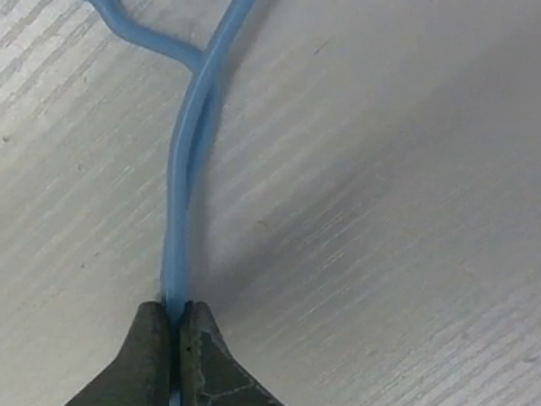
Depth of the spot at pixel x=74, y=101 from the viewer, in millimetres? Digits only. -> 139
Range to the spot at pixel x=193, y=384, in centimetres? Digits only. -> 9.7
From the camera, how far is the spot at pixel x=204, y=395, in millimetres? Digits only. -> 91
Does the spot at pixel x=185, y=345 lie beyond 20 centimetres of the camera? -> No.
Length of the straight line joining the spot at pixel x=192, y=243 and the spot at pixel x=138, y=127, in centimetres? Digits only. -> 2.8
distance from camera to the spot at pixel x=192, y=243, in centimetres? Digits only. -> 14.7
